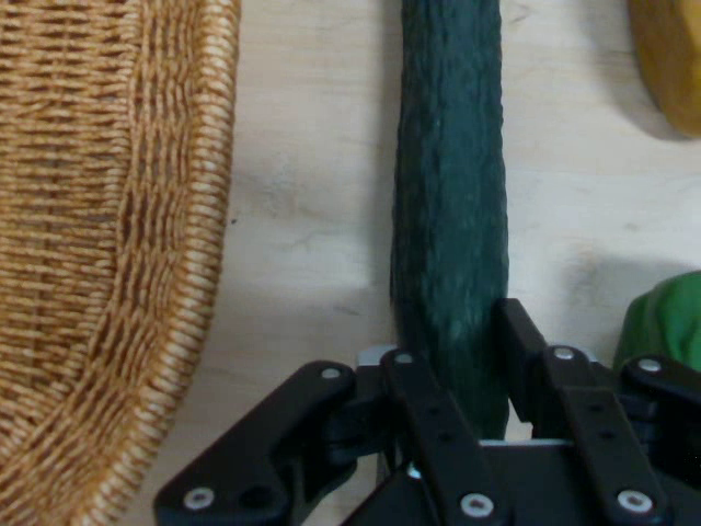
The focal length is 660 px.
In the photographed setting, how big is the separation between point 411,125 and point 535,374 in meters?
0.087

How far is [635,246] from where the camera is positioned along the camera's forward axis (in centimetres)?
21.9

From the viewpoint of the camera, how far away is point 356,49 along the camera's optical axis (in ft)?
0.756

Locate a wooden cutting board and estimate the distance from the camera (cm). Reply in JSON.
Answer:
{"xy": [307, 218], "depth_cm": 22.0}

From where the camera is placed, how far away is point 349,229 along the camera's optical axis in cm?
21.9

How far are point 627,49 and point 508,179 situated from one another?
0.206ft

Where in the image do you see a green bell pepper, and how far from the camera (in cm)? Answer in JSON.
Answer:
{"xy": [662, 318], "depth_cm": 17.8}

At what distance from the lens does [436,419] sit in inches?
4.63

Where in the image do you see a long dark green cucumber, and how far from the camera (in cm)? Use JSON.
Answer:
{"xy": [449, 164], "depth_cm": 19.3}

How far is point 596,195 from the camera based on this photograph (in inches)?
8.72

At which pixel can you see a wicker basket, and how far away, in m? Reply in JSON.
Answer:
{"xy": [99, 218], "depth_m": 0.220}

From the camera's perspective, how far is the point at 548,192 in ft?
0.726

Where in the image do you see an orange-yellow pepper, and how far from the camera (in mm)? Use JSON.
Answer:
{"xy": [668, 54], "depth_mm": 209}

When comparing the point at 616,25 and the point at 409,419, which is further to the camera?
the point at 616,25

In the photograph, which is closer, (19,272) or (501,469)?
(501,469)

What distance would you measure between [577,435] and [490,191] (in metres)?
0.097

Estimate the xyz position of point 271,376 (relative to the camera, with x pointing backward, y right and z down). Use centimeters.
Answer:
(-21.0, -2.5, 3.6)

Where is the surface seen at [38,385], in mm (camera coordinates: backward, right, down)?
(-210, -98, 39)

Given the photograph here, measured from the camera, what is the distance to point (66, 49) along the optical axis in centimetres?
23.0

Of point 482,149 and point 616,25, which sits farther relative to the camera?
point 616,25

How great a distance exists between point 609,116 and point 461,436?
0.155 m

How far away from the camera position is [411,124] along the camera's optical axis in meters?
0.202
